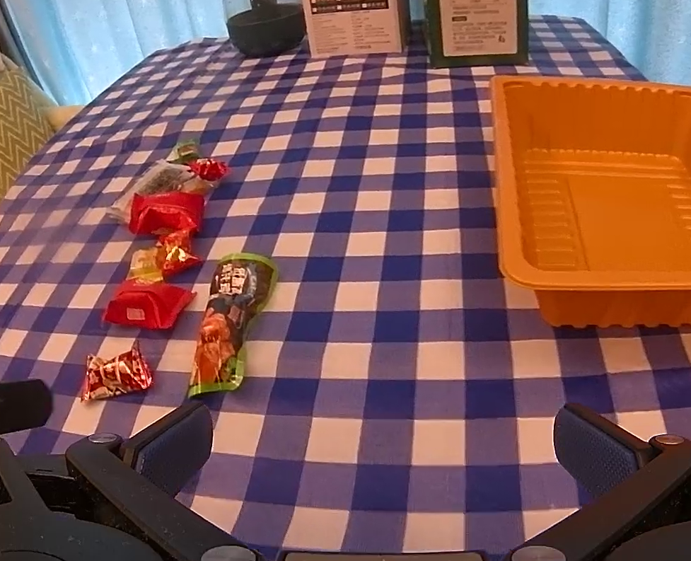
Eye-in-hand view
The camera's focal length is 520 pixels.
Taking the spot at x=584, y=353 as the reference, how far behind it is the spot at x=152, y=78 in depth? about 49.1 centimeters
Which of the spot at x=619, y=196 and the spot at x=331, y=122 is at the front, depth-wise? the spot at x=619, y=196
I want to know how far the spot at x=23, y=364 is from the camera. about 35.5 centimeters
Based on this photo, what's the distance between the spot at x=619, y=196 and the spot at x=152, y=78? about 71.7 centimeters
